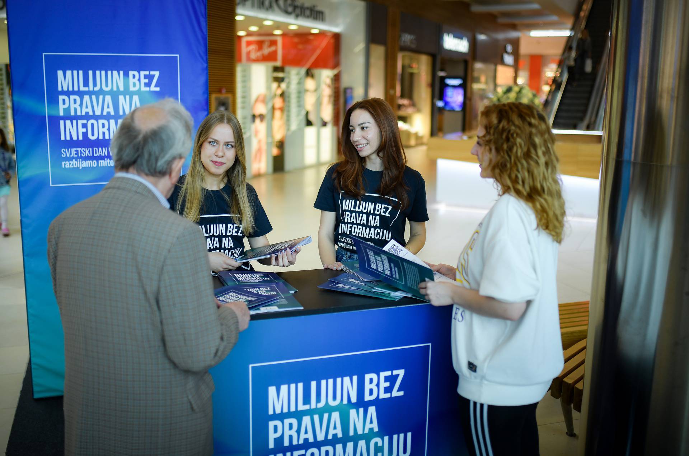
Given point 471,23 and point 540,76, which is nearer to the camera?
point 471,23

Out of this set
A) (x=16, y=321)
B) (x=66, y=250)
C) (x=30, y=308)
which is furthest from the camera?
(x=16, y=321)

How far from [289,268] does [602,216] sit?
384 centimetres

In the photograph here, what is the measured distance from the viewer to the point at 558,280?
18.9ft

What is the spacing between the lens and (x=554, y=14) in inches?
685

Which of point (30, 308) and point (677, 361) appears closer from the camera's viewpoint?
point (677, 361)

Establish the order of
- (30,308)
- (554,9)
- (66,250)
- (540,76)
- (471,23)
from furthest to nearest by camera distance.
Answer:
1. (540,76)
2. (471,23)
3. (554,9)
4. (30,308)
5. (66,250)

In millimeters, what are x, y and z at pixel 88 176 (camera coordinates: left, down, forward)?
(1282, -256, 3025)

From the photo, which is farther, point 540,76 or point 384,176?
point 540,76

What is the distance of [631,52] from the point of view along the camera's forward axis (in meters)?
1.88

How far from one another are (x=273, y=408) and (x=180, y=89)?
5.93ft

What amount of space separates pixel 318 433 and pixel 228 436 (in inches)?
11.7

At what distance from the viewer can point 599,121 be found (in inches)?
453

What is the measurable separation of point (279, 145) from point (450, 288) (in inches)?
450

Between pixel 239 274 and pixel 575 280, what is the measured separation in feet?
14.4

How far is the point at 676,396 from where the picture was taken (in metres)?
1.89

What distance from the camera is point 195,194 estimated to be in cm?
247

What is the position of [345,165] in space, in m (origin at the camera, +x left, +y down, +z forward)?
(0.00, -0.28, 2.72)

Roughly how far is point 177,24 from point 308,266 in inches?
125

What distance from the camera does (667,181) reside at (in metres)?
1.79

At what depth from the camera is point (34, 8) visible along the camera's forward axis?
283 centimetres

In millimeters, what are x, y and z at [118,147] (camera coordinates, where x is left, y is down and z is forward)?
(510, -181, 1364)

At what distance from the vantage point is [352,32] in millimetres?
14539
